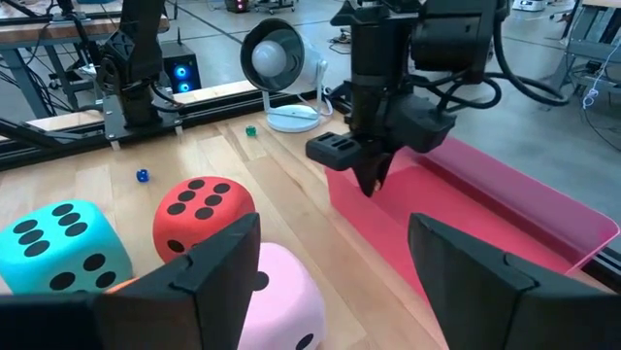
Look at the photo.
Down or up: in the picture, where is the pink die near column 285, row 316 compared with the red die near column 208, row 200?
down

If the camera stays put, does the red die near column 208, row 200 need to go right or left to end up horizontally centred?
right

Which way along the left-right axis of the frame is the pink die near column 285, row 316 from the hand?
left

